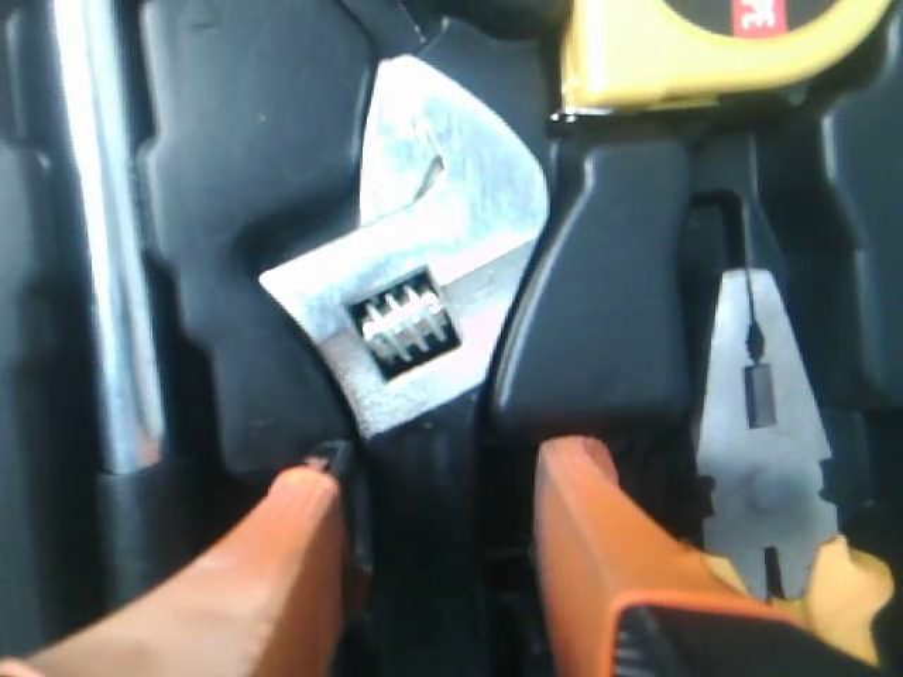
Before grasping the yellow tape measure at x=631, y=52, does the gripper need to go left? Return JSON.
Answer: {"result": false}
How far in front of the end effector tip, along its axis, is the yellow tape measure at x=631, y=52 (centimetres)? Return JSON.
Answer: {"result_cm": 1.0}
